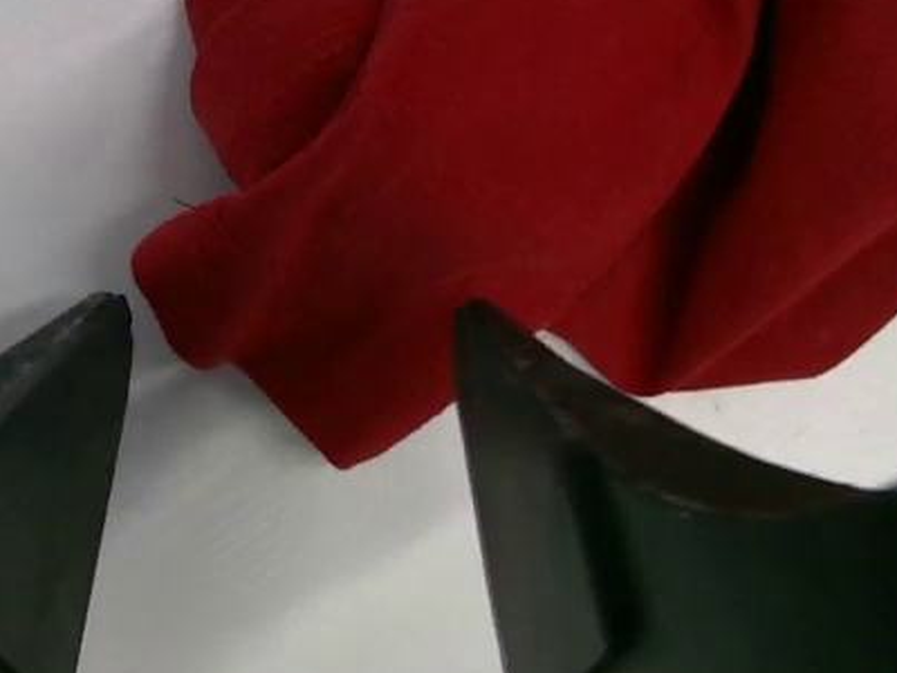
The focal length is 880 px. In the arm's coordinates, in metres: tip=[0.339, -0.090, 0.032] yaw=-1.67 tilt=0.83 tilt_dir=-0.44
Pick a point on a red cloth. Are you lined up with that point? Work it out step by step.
Red cloth: at (682, 88)
Going straight down, the gripper lands at: (292, 307)
Offset right in the picture ≈ 0.077 m
Offset up in the picture ≈ 0.036 m
Picture right, in the arm's axes = (cos(yaw), sin(yaw)) = (cos(-1.67), sin(-1.67)) = (-0.099, -0.995)
Picture up, in the arm's axes = (-sin(yaw), cos(yaw)) = (0.995, -0.099)
Move = offset right × picture right + offset up × picture up = 0.077 × (-0.099, -0.995) + 0.036 × (0.995, -0.099) = (0.028, -0.080) m
Goal = tip + move = (0.339, -0.090) + (0.028, -0.080) = (0.367, -0.170) m
Length of the move = √(0.028² + (-0.080)²) = 0.085 m
Lined up (within 0.02 m)? 0.085 ≥ 0.02, so no
